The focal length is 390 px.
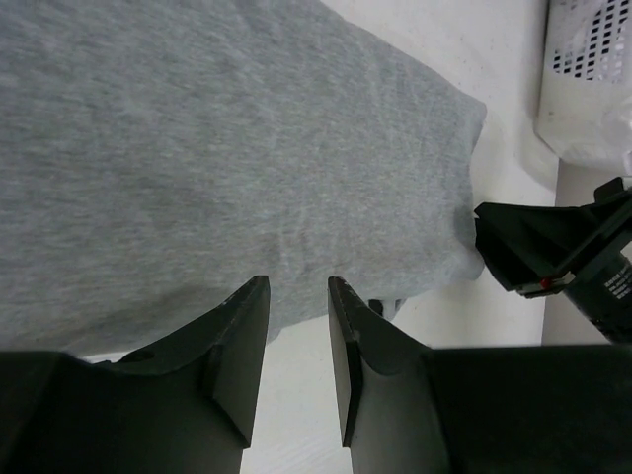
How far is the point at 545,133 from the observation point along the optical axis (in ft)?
1.737

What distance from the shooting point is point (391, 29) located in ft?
0.905

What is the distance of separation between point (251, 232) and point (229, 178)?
0.029m

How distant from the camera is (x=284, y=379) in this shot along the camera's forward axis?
228mm

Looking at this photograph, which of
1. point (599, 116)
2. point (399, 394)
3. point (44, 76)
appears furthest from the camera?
point (599, 116)

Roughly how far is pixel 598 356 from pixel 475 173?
15.93 inches

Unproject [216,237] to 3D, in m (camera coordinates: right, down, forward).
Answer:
(-0.043, -0.002, 0.180)

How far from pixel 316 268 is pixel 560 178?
64.2 cm

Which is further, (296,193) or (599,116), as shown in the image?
(599,116)

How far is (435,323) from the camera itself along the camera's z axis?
36.4cm

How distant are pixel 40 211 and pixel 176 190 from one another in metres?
0.051

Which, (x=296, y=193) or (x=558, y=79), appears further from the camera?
(x=558, y=79)

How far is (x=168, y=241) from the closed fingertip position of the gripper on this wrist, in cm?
5.9

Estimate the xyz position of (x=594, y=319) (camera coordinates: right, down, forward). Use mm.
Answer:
(245, 66, 325)

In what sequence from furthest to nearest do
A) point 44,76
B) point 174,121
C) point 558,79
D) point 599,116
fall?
1. point 558,79
2. point 599,116
3. point 174,121
4. point 44,76

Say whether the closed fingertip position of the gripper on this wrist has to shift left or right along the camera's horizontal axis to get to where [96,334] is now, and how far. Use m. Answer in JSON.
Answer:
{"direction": "left", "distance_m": 0.075}

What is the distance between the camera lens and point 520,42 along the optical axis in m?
0.472

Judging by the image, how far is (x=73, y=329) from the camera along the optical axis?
0.451 ft

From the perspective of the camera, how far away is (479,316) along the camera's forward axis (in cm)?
44.3

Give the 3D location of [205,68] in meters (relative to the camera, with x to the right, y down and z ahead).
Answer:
(-0.047, -0.079, 0.175)

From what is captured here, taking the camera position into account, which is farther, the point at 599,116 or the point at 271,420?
the point at 599,116

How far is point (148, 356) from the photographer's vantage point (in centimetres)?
7.4

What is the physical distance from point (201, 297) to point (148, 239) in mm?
36

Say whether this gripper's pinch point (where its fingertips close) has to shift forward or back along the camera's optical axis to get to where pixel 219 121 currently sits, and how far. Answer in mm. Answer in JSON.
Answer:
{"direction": "forward", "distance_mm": 33}

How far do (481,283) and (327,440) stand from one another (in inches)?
10.62

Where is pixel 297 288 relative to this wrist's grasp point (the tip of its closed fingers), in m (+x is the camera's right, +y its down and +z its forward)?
(-0.002, 0.011, 0.078)

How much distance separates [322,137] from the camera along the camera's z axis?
0.766ft
